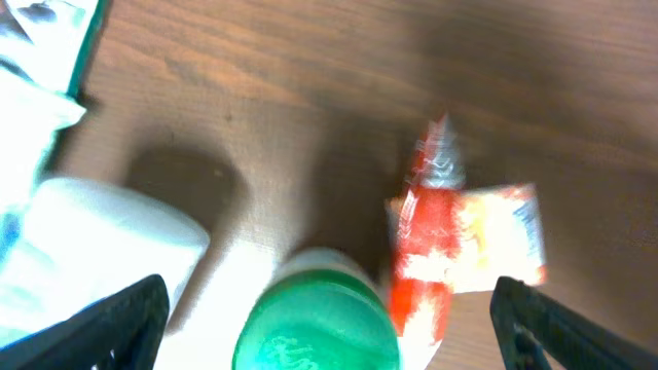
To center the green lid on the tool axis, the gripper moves 0.002 m left and 0.028 m down.
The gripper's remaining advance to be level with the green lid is 0.017 m.
